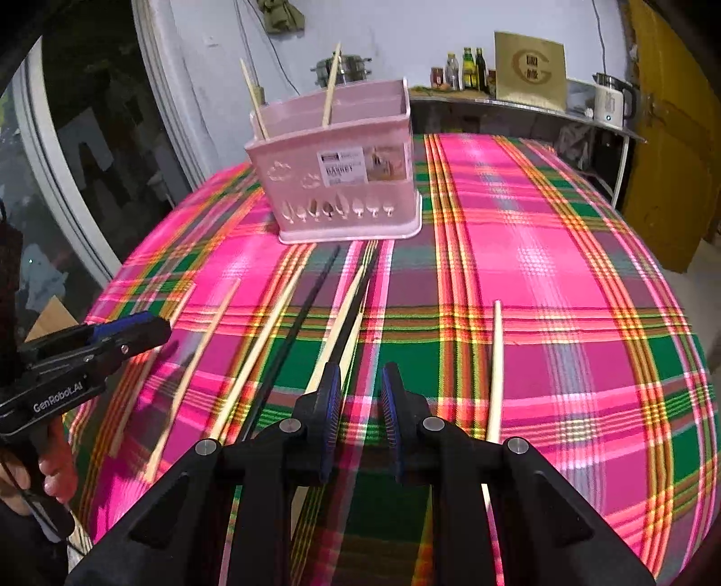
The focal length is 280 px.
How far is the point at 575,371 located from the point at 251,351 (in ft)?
0.717

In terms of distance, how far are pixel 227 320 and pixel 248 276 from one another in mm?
54

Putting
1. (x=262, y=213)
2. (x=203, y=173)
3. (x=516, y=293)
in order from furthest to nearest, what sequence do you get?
(x=203, y=173), (x=262, y=213), (x=516, y=293)

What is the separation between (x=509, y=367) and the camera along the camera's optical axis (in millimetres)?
143

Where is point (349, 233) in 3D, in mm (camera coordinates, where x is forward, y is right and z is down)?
(255, -9, -65)

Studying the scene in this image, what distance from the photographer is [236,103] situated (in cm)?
94.8

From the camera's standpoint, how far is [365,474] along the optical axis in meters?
0.121

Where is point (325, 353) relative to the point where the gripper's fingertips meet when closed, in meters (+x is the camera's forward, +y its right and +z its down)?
(0.046, -0.022, -0.004)

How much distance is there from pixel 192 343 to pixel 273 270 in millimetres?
100

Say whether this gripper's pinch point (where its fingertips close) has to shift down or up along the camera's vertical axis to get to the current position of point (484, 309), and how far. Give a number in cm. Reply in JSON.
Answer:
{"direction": "up", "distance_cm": 3.1}

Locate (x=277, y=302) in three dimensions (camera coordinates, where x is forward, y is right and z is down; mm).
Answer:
(217, -65, 0)

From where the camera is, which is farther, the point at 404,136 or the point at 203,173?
the point at 203,173

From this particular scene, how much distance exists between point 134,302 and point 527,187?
20.65 inches

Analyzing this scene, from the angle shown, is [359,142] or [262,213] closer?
[359,142]

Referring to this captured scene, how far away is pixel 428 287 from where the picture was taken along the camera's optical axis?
0.648 feet

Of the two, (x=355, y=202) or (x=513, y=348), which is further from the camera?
(x=355, y=202)

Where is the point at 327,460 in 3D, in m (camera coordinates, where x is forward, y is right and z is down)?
(0.071, -0.009, 0.046)

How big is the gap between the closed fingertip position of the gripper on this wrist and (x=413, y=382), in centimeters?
3.8

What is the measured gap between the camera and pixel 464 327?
0.169 meters

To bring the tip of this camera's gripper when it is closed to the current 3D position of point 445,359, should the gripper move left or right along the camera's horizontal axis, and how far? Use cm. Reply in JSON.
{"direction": "right", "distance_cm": 5.0}

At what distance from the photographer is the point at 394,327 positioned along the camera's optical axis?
0.180 metres

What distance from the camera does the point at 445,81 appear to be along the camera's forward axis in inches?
41.05

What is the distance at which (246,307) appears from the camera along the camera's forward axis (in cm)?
22.1

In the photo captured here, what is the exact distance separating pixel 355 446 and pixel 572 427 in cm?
12.3

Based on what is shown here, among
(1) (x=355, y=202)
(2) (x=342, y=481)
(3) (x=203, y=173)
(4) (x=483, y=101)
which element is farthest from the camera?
(3) (x=203, y=173)

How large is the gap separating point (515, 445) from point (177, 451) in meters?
0.195

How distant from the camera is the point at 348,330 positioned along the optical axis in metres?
0.185
